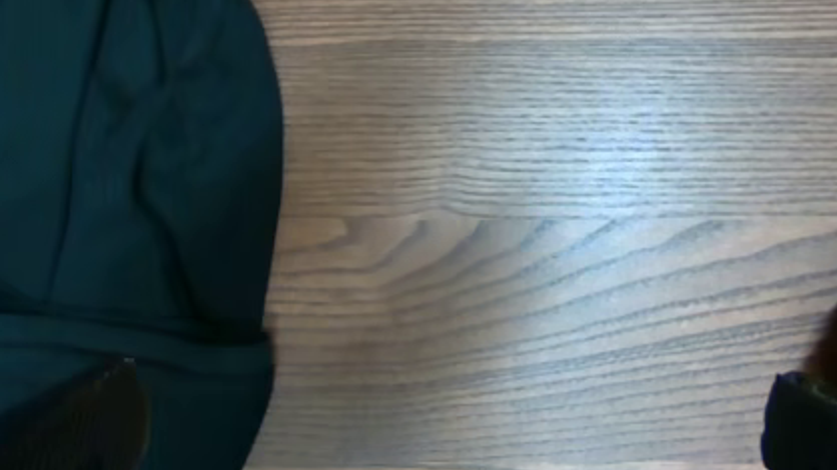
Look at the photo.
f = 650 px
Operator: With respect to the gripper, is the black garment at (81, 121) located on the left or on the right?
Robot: left
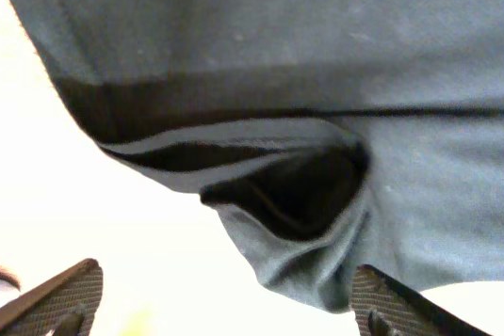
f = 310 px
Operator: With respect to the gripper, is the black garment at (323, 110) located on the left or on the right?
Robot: right
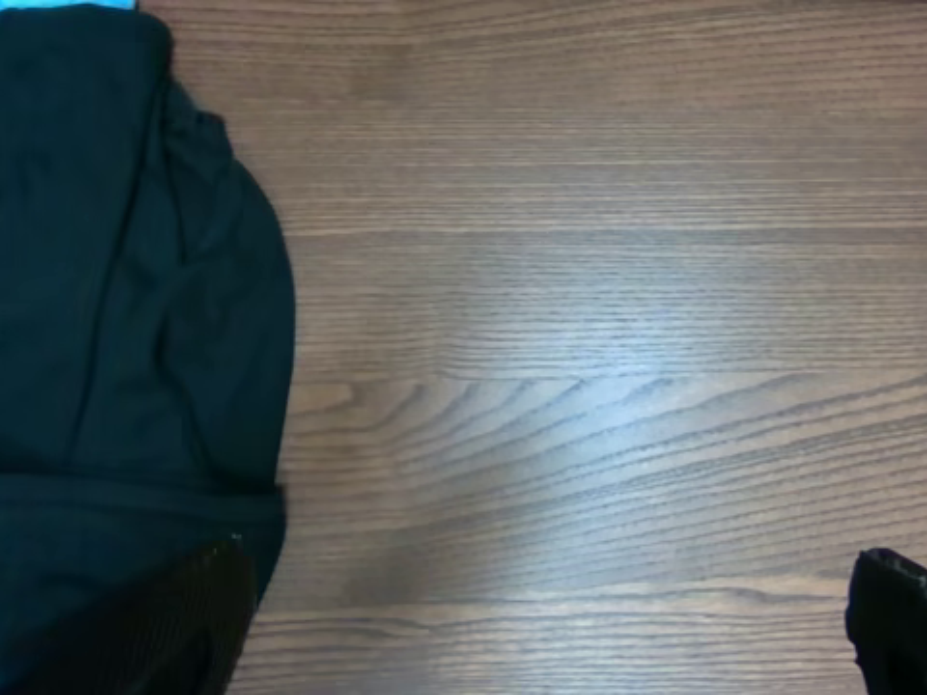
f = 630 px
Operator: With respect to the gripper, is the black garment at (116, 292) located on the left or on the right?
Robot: left
